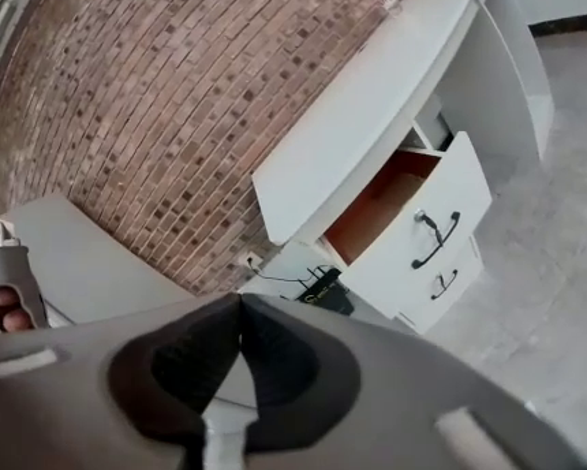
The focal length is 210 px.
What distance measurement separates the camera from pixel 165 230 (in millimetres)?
945

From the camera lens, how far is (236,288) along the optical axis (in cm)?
121.3

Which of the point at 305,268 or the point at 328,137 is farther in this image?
the point at 305,268

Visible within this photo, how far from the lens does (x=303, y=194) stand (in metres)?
0.381

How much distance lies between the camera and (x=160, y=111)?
671mm

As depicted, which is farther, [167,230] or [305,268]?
[305,268]

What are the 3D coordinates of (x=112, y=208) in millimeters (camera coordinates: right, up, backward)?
(-940, 101, -820)

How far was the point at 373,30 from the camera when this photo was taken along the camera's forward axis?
0.709m

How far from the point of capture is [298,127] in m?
0.747

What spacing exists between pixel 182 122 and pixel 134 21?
573 millimetres

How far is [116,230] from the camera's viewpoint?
0.882 metres

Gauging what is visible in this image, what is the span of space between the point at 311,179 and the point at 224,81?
68.5 centimetres

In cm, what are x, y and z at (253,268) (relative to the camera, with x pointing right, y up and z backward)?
(-21.9, -19.1, -115.5)

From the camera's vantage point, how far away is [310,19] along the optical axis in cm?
63.2

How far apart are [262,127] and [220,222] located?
1.651 feet

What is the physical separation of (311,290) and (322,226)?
2.900 feet

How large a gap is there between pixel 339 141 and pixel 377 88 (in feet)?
0.546

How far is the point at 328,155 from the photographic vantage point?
40.0cm

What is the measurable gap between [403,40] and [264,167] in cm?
63.2

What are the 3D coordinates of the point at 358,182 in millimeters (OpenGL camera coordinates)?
(124, 95, -386)
